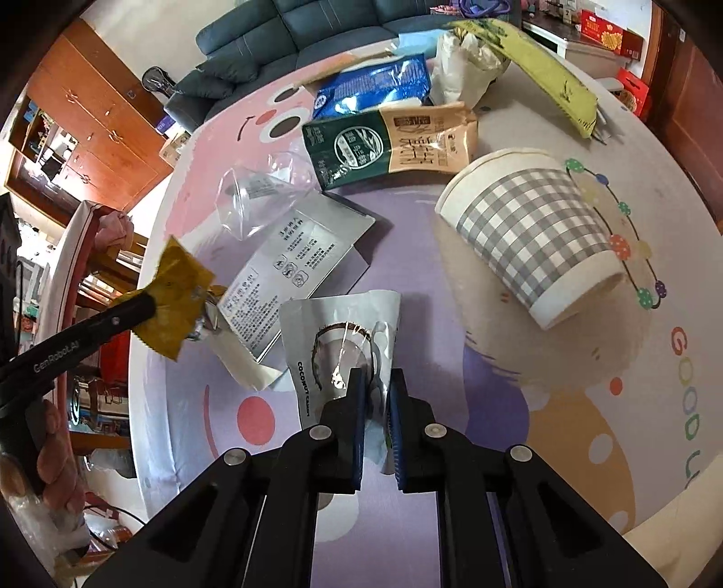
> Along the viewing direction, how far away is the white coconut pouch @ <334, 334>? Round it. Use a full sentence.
Measured from the camera, the white coconut pouch @ <334, 334> is 0.13 metres away.
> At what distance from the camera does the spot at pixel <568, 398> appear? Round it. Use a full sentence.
Relative to the camera, the spot at pixel <568, 398> sits at a depth of 0.12 metres.
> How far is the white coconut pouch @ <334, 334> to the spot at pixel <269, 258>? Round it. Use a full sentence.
The 3D distance between the white coconut pouch @ <334, 334> and the spot at pixel <269, 258> comes to 0.08 metres.
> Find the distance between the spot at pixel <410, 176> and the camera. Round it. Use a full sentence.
The depth at the spot at pixel <410, 176> is 0.19 metres.
